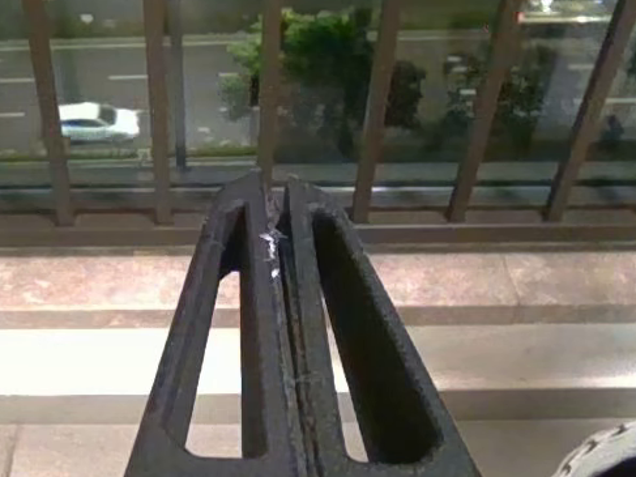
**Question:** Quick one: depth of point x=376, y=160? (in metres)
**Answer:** 1.089 meters

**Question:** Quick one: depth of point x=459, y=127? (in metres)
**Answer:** 1.098 meters

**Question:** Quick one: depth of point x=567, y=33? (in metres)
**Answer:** 1.018 meters

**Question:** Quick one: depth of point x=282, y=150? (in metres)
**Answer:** 1.097 meters

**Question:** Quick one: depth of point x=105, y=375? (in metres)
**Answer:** 1.206 meters

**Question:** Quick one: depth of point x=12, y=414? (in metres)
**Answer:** 1.231 meters

